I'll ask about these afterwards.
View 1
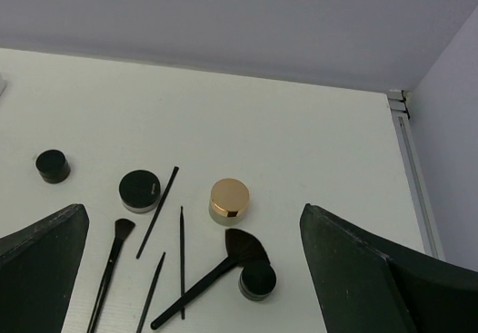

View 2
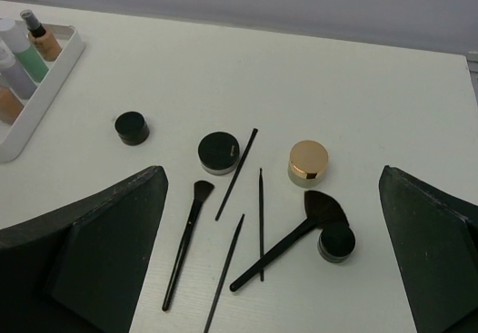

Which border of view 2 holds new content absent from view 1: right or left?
Left.

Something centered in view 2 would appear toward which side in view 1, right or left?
Left.

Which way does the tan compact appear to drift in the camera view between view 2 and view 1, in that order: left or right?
Left.

